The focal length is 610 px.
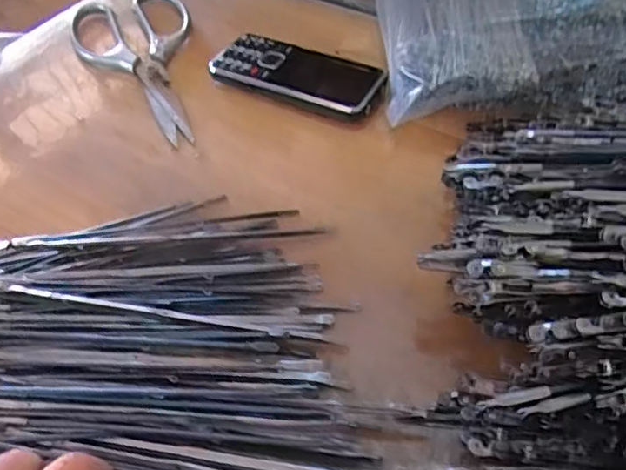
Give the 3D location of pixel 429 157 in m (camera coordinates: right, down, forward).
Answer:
(0.075, -0.049, 0.396)

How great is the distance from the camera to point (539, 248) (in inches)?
9.66

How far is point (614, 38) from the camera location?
395mm

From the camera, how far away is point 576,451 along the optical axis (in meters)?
0.24

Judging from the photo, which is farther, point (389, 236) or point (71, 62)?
point (71, 62)

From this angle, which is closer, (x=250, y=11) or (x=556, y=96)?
(x=556, y=96)

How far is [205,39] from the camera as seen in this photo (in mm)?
493

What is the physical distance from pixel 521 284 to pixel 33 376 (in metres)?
0.23

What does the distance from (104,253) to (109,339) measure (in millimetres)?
58

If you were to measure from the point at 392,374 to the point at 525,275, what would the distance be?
9.0cm

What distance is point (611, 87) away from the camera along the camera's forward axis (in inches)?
15.99

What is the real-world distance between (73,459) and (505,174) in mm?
219

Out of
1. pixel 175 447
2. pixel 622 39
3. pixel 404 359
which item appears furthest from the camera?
pixel 622 39

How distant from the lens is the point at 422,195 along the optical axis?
0.37 meters

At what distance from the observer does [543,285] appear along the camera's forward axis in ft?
0.81

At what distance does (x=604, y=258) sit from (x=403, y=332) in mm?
108

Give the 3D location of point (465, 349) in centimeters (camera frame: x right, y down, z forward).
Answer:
(7.6, 5.7, 30.6)

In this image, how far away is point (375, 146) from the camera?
406 millimetres

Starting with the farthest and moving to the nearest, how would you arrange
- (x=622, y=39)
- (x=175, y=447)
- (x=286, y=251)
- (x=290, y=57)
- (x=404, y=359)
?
(x=290, y=57)
(x=622, y=39)
(x=286, y=251)
(x=404, y=359)
(x=175, y=447)

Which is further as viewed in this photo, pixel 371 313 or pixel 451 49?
pixel 451 49

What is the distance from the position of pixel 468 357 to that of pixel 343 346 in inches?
2.41

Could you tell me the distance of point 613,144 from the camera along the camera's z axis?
0.31 meters

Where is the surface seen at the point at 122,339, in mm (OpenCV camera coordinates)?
(-96, 53, 305)
